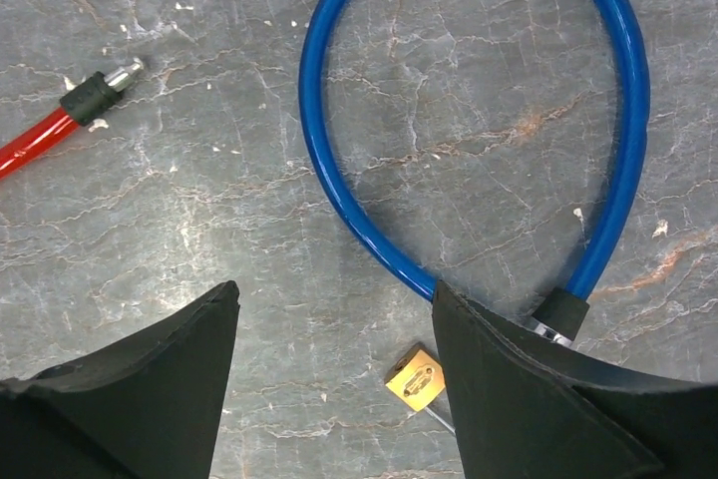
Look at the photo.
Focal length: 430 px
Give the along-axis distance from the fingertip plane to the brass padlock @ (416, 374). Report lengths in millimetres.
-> 13 mm
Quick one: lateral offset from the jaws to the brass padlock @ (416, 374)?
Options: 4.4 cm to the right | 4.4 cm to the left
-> 4.4 cm to the right
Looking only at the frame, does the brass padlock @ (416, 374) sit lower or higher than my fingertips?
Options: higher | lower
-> lower
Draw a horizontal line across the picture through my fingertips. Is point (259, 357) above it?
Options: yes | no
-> no
